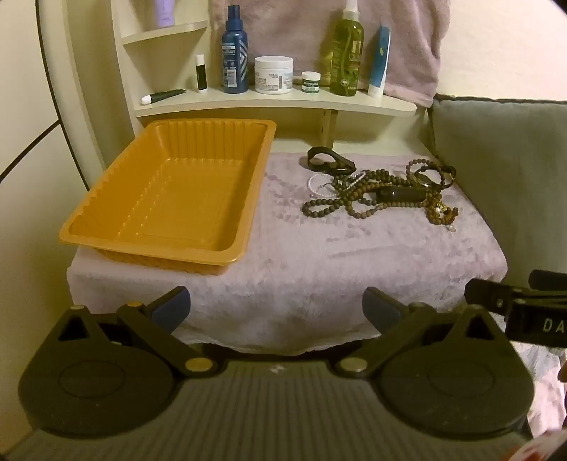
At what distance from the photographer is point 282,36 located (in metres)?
0.353

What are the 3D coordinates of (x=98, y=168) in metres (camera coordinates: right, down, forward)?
(-0.410, -0.128, 0.488)

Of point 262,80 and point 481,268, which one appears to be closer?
point 481,268

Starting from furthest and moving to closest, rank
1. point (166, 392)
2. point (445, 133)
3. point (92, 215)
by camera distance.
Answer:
point (445, 133), point (92, 215), point (166, 392)

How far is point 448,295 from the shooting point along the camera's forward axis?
0.914ft

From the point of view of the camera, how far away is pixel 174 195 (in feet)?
1.133

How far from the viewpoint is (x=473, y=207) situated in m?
0.349

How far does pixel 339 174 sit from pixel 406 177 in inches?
4.50

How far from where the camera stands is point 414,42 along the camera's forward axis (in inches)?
13.40

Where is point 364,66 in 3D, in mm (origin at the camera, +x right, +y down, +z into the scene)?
(152, -282, 387)

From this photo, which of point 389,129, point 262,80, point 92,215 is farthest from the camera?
point 389,129

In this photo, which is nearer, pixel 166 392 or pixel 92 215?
pixel 166 392

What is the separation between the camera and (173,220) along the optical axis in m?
0.314

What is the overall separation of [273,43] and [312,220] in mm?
302

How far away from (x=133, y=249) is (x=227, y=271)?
0.322 feet

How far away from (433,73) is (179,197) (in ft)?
1.654

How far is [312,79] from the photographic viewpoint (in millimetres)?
376

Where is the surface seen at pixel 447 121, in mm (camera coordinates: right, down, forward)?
(316, -193, 390)

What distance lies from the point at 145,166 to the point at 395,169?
40.3cm

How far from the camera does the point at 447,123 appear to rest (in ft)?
1.273

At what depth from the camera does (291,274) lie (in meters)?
0.264

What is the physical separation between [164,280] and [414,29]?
54.1 centimetres

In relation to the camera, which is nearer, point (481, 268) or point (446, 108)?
point (481, 268)
